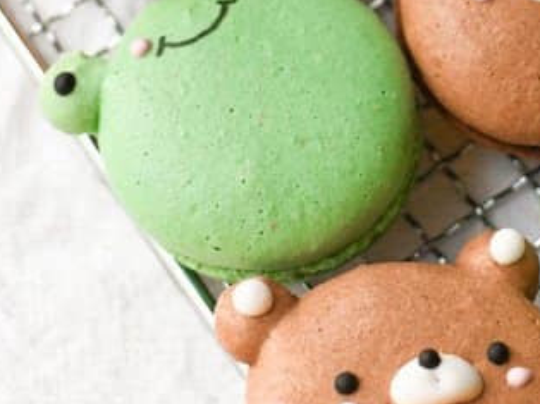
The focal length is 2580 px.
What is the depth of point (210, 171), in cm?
36.3
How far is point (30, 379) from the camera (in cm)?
37.6
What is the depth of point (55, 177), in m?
0.394
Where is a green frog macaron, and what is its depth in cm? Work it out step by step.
Pixel: (248, 117)
Edges: (59, 59), (413, 165)
Size in the image = √((413 - 59)² + (165 - 59)²) = 370 px
True size ≈ 5.3 cm
Depth = focal length · true size / size in the image = 2580 · 5.3 / 370 = 37.0 cm
